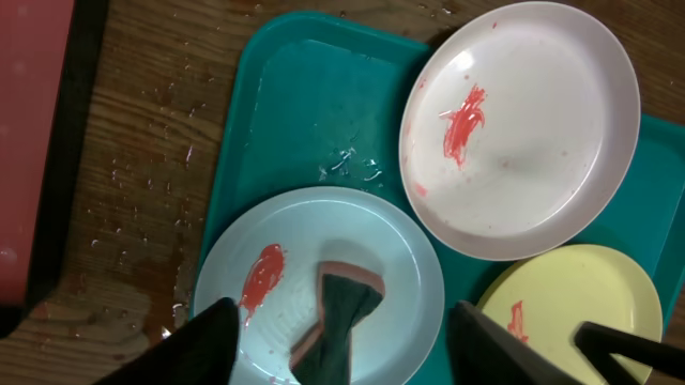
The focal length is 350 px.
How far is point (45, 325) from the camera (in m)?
0.250
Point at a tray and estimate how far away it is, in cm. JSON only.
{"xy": [329, 70], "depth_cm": 25.1}
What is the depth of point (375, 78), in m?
0.257
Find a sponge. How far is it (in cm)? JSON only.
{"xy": [350, 288], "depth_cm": 24.6}
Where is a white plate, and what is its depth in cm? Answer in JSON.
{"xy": [503, 206], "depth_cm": 28.5}
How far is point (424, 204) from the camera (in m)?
0.270
